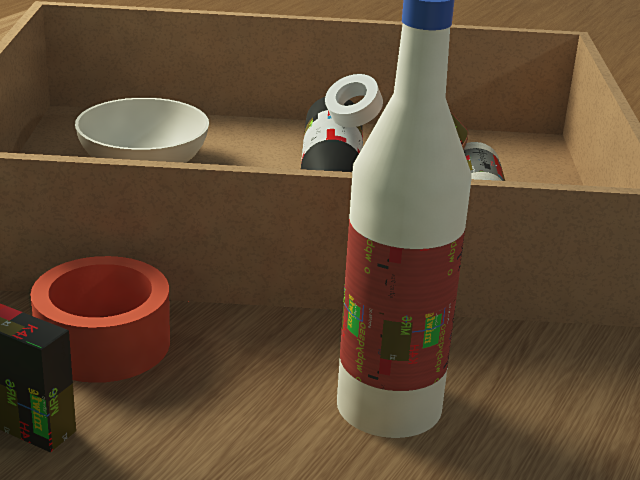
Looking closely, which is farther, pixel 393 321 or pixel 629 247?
pixel 629 247

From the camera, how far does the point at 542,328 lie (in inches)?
35.14

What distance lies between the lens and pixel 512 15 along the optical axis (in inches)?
160.44

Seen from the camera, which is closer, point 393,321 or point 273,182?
point 393,321

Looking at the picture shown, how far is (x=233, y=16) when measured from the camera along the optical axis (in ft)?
3.895

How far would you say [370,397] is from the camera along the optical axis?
29.52 inches

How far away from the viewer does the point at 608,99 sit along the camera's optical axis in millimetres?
1045

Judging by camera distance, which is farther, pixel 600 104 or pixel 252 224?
pixel 600 104

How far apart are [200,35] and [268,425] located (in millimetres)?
565

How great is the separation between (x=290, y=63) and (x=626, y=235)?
1.583ft

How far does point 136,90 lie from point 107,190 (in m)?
0.399

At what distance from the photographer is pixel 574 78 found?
1.198m

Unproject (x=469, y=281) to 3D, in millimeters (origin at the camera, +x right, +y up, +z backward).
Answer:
(120, -33, -886)

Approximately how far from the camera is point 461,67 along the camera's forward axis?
1.207 metres

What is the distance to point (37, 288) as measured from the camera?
2.685ft

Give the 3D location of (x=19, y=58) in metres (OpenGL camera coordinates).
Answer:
(-0.304, 0.183, -1.112)

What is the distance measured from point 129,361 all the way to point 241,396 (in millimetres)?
86

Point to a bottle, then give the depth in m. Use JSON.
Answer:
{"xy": [405, 242], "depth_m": 0.687}
